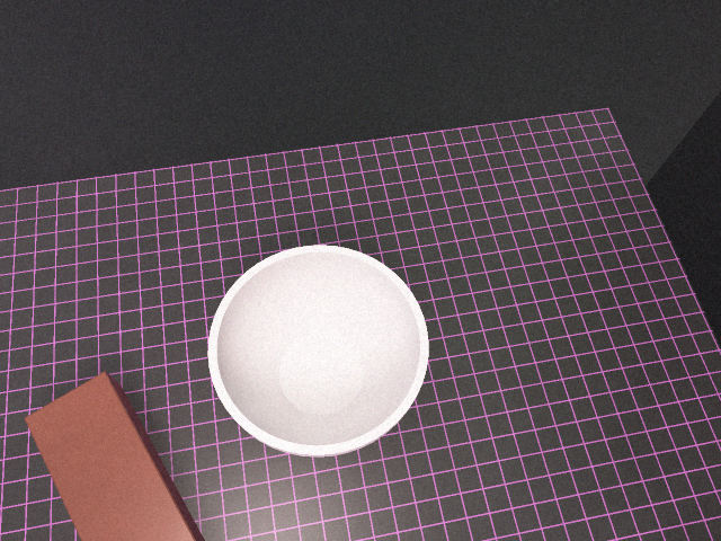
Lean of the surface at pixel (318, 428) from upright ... 41 deg
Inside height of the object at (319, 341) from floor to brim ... 5.9 cm
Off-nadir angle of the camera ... 26 deg
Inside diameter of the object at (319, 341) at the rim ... 11.5 cm
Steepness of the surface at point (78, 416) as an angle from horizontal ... 0 deg
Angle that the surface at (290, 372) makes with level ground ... 0 deg
